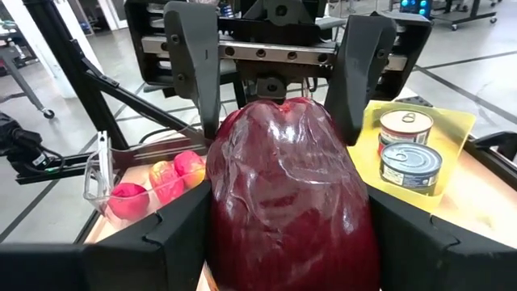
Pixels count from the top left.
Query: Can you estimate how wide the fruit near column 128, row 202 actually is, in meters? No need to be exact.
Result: 0.06 m
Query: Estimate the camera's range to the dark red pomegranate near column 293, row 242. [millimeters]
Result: 76 mm
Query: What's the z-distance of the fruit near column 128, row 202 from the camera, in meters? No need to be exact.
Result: 0.43 m
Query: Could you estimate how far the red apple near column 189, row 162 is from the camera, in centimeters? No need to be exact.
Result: 52 cm
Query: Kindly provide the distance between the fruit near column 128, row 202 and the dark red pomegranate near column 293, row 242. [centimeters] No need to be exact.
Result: 42 cm
